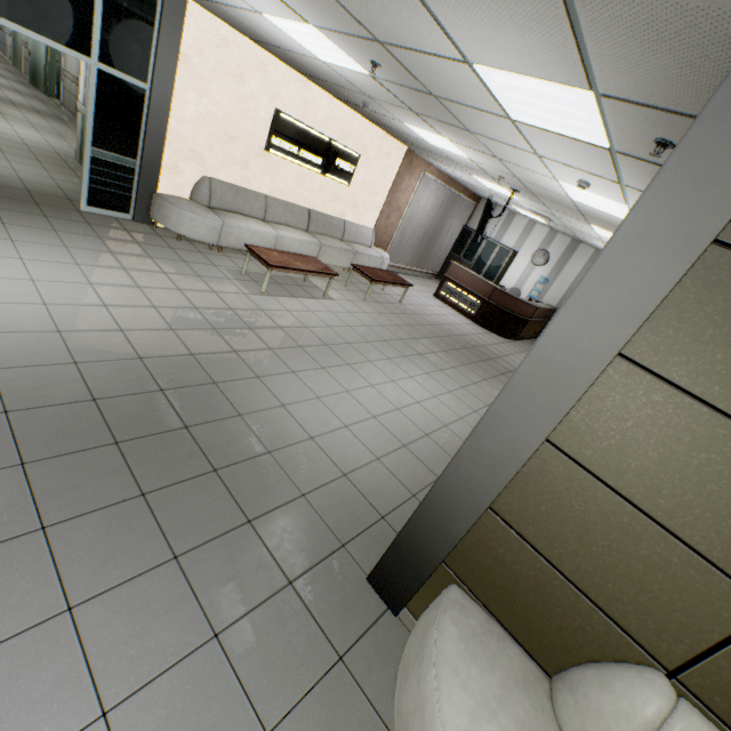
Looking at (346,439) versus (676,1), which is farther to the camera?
(346,439)

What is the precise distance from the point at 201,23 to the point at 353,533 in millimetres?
7287

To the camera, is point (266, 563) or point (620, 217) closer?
point (266, 563)

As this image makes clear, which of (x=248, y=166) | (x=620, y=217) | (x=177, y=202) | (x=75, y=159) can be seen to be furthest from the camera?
(x=75, y=159)

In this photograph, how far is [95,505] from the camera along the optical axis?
7.29ft

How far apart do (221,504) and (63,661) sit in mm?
1059

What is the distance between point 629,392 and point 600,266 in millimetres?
540

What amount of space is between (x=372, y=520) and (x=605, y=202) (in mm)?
5135

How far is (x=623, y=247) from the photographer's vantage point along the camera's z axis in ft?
4.84

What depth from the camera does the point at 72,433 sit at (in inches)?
101

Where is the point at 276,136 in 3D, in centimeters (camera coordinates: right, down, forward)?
(-172, -446, 711)

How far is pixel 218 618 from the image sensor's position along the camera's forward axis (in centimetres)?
200

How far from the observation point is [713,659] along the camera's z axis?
144 centimetres

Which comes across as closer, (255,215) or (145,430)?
(145,430)

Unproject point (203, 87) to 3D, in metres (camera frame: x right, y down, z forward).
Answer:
(-2.61, -4.50, 5.91)

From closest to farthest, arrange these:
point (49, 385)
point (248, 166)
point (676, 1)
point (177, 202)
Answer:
point (676, 1)
point (49, 385)
point (177, 202)
point (248, 166)

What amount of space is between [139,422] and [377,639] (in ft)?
7.57

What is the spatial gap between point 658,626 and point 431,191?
11.7m

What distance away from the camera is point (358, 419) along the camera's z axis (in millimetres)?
4141

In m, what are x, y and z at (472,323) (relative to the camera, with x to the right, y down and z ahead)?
(3.11, -1.21, 10.64)

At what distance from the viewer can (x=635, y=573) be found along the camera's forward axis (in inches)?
62.2

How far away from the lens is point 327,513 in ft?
9.46

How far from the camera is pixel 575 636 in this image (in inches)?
69.2
